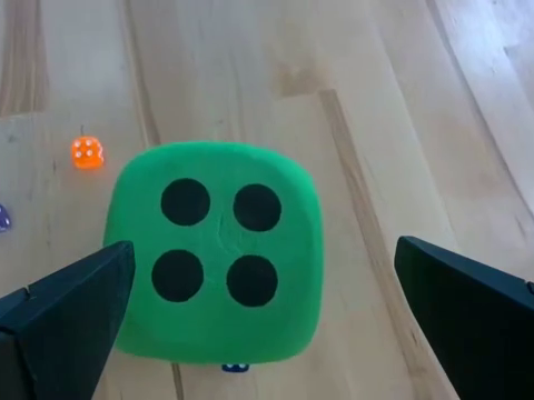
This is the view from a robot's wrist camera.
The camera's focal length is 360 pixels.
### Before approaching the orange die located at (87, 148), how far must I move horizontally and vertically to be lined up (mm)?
left 94mm, then up 11mm

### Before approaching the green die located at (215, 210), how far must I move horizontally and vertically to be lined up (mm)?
left 19mm, then up 6mm

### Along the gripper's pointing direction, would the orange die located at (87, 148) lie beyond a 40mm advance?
yep

